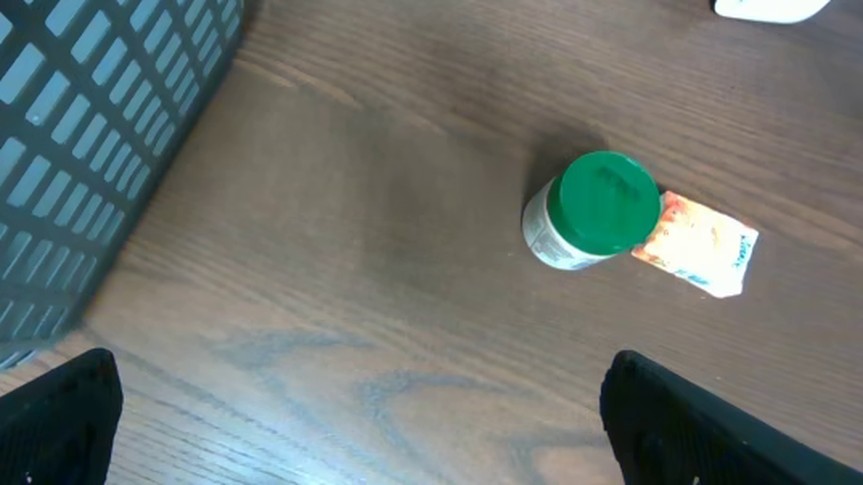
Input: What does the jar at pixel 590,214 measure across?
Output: Somewhere near 6.3 centimeters.
